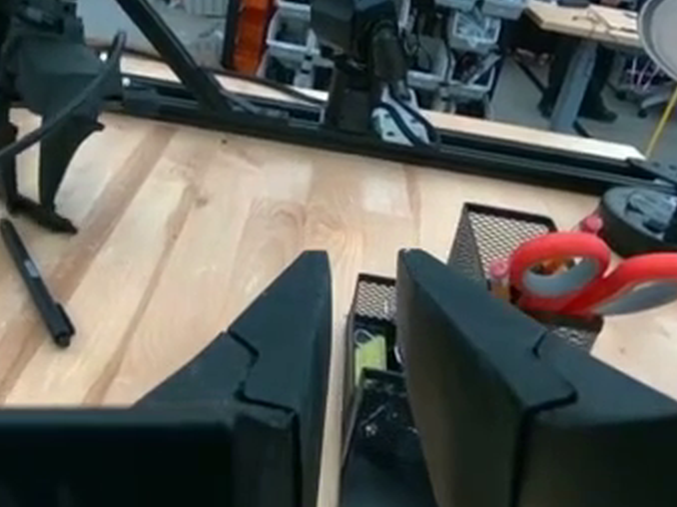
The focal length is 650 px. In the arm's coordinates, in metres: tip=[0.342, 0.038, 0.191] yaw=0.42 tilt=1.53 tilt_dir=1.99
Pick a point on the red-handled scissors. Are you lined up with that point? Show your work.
Red-handled scissors: pixel (563, 279)
Going straight down, the gripper lands: below the picture
Offset right in the picture ≈ 0.109 m
Offset up in the picture ≈ 0.131 m
Picture right, in the arm's axes = (cos(yaw), sin(yaw)) = (cos(0.42), sin(0.42)) = (0.913, 0.408)
Picture up, in the arm's axes = (-sin(yaw), cos(yaw)) = (-0.408, 0.913)
Move = offset right · picture right + offset up · picture up = 0.109 · (0.913, 0.408) + 0.131 · (-0.408, 0.913) = (0.046, 0.164) m
Goal = tip + move = (0.342, 0.038) + (0.046, 0.164) = (0.388, 0.202) m
Distance to move = √(0.046² + 0.164²) = 0.170 m
Lined up (within 0.02 m)? 0.170 ≥ 0.02, so no
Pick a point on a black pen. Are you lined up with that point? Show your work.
Black pen: pixel (51, 311)
Going straight down, the gripper lands: below the picture
Offset right in the picture ≈ -0.128 m
Offset up in the picture ≈ 0.215 m
Picture right, in the arm's axes = (cos(yaw), sin(yaw)) = (cos(0.42), sin(0.42)) = (0.913, 0.408)
Picture up, in the arm's axes = (-sin(yaw), cos(yaw)) = (-0.408, 0.913)
Move = offset right · picture right + offset up · picture up = -0.128 · (0.913, 0.408) + 0.215 · (-0.408, 0.913) = (-0.205, 0.144) m
Goal = tip + move = (0.342, 0.038) + (-0.205, 0.144) = (0.137, 0.182) m
Distance to move = √((-0.205)² + 0.144²) = 0.251 m
Lined up (within 0.02 m)? 0.251 ≥ 0.02, so no
